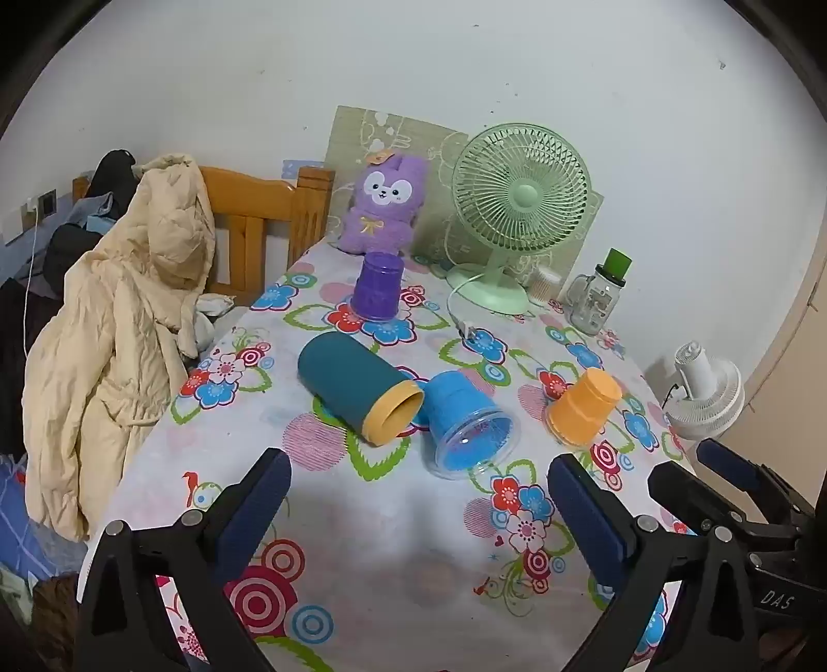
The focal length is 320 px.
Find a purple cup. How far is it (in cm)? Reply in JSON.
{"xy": [378, 285], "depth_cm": 38.6}
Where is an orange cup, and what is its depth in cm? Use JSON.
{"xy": [583, 406], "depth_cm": 30.6}
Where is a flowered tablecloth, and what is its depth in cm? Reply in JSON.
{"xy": [402, 527], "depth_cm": 21.7}
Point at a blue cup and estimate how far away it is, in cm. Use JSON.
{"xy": [465, 424], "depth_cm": 23.6}
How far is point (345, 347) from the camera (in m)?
0.28
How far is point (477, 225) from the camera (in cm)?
45.6
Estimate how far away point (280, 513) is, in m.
0.20
